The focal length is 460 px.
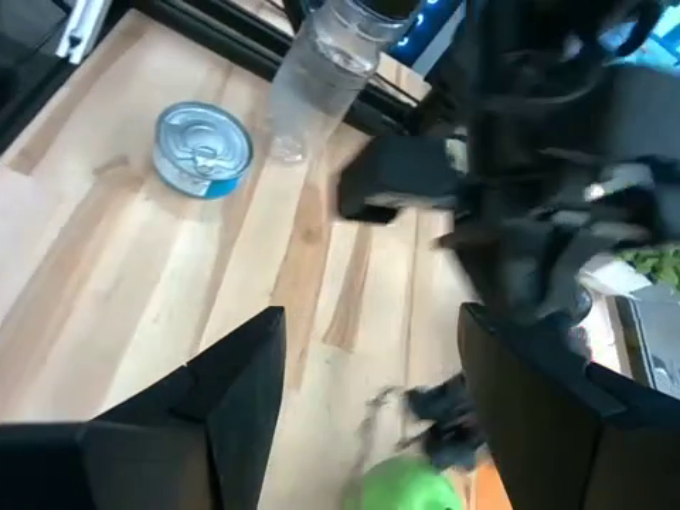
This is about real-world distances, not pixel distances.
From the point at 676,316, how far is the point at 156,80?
652mm

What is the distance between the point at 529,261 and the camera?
0.213m

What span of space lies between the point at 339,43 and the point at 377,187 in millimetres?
232

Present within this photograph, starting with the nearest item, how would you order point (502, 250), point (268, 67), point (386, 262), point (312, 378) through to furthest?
point (502, 250) → point (312, 378) → point (386, 262) → point (268, 67)

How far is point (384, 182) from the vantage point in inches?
7.16

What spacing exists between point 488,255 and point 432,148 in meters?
0.062

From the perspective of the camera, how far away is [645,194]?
0.740 ft

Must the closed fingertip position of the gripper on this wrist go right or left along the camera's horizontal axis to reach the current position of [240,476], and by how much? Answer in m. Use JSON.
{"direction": "left", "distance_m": 0.026}

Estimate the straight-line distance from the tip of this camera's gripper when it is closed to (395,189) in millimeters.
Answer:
87

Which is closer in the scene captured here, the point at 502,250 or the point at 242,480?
the point at 242,480

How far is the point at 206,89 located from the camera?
47.3 cm

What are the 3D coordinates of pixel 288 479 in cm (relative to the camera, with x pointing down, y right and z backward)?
(16.3, -3.7, -33.5)

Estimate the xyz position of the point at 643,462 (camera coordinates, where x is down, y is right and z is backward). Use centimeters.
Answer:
(2.4, 3.5, -5.2)

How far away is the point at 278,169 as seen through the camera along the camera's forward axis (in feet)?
1.543

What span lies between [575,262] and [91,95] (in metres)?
0.407

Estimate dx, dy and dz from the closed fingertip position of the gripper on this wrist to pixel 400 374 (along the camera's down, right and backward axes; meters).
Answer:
(0.092, 0.045, -0.315)

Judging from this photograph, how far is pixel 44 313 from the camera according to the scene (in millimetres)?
308

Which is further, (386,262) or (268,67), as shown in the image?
(268,67)

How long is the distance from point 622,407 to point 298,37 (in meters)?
0.397

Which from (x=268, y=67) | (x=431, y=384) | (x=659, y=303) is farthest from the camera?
(x=659, y=303)

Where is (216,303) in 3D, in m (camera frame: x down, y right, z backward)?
(0.039, -0.099, -0.371)

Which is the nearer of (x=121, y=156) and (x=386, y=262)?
(x=121, y=156)

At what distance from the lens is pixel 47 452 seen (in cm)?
3.4

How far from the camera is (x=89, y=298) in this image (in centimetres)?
32.7

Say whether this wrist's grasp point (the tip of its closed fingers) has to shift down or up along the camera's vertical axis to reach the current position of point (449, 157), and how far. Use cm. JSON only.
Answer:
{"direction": "up", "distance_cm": 5.9}

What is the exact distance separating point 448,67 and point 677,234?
335 mm

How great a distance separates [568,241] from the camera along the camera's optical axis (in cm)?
21.5
